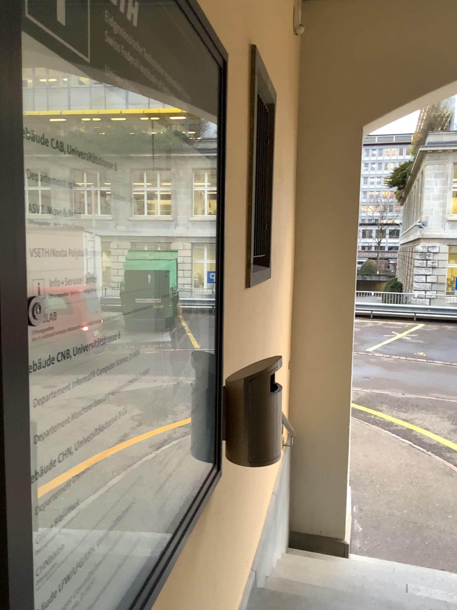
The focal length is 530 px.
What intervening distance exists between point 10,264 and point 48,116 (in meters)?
0.20

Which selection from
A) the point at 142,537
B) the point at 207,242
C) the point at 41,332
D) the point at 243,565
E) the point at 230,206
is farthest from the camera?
the point at 243,565

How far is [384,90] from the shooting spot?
3.75 m

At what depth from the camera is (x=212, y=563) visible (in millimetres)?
1671

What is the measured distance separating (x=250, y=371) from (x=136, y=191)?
0.91m

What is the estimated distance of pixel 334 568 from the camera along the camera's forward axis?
10.8ft

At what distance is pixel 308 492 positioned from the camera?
13.7 ft

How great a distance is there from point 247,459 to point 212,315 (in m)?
0.52

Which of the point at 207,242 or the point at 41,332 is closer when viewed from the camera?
the point at 41,332

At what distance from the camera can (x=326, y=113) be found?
389 cm

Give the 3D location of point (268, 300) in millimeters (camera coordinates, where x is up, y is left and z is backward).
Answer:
(25, -207, -2781)

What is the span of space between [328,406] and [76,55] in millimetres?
3691

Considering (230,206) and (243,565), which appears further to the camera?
(243,565)

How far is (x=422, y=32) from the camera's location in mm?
3638

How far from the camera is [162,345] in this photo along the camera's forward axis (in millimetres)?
1037

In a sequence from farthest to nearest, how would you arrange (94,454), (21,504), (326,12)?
(326,12), (94,454), (21,504)

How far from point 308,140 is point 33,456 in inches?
146

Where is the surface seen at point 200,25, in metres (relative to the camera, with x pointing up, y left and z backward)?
(0.60, 0.06, -1.13)

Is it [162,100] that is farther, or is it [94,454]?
[162,100]

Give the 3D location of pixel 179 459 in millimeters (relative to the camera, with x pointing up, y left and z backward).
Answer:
(-343, 108, -1192)

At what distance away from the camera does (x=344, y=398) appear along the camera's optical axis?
409 cm

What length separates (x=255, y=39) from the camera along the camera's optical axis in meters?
2.26

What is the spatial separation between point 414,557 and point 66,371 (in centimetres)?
441
